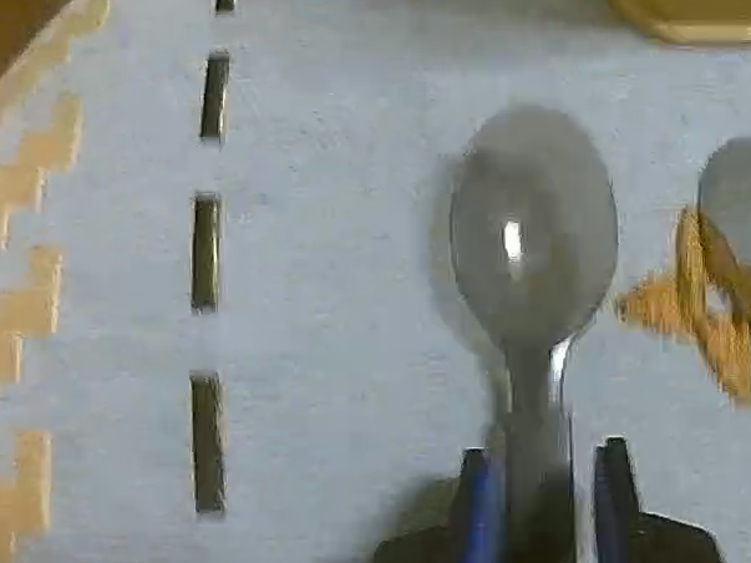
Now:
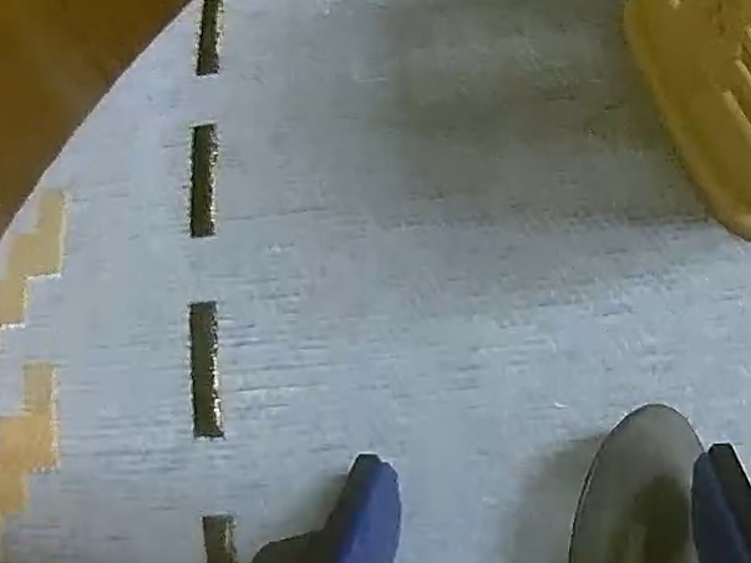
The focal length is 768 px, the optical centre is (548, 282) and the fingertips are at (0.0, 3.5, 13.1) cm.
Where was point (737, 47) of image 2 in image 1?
out of view
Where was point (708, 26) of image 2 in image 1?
out of view
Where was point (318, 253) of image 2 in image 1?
[314, 27]
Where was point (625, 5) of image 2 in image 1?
out of view
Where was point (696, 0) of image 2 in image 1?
out of view
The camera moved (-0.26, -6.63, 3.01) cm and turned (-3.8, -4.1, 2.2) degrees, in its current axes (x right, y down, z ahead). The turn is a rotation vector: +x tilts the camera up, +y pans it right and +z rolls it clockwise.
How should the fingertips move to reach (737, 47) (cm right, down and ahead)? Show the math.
Same point in image 1: out of view, so can't triangulate
Depth ≈ 12.9 cm
Right of the camera ≈ 3.4 cm
Down from the camera ≈ -4.2 cm
From the fingertips = (right, down, depth) - fingertips = (3.4, -4.2, 12.9) - (0.0, 3.5, 13.1) = (3.4, -7.7, -0.2) cm
Would the fingertips close on that exact spot? no
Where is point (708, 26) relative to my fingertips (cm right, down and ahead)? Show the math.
Same point in image 1: out of view, so can't triangulate
Depth ≈ 13.6 cm
Right of the camera ≈ 3.0 cm
Down from the camera ≈ -4.8 cm
From the fingertips = (right, down, depth) - fingertips = (3.0, -4.8, 13.6) - (0.0, 3.5, 13.1) = (3.0, -8.3, 0.5) cm
Would the fingertips close on that exact spot? no
